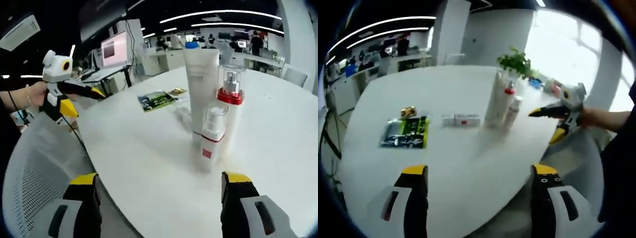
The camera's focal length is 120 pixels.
**Question:** For this image, determine the depth of the green printed packet at pixel (156,99).
**Answer:** about 464 millimetres

**Question:** For this image, determine the depth of the red label at pixel (207,153).
**Answer:** about 160 millimetres

**Question:** For this image, determine the depth of the tall white tube at pixel (201,87).
**Answer:** about 176 millimetres

